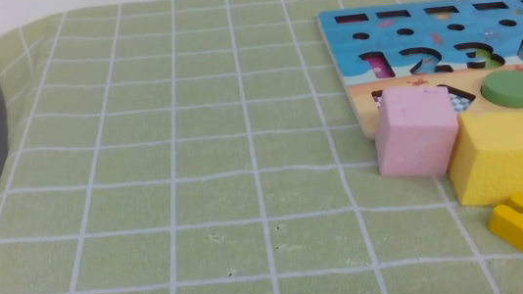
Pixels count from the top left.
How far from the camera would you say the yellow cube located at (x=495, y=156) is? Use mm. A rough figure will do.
303 millimetres.
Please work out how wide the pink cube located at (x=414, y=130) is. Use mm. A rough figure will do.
44 millimetres.
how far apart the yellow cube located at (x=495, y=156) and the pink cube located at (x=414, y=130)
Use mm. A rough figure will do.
42 millimetres.
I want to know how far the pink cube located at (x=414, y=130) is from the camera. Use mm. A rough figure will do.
324 millimetres.
